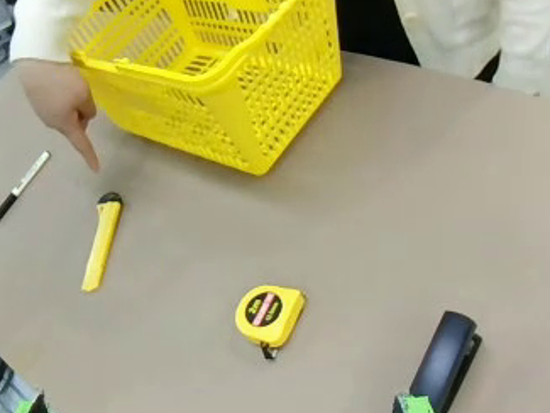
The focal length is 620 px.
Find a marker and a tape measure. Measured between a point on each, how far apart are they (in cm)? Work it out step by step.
Marker: pixel (2, 212), depth ≈ 99.0 cm
Tape measure: pixel (269, 310), depth ≈ 58.3 cm
Difference across the image ≈ 41.0 cm
Depth difference = 99.0 - 58.3 = 40.7 cm
Total distance = √(difference across the image² + depth difference²) = √(41.0² + 40.7²) = 57.8 cm
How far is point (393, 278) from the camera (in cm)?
58.7
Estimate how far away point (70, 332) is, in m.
0.772
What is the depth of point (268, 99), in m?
0.656
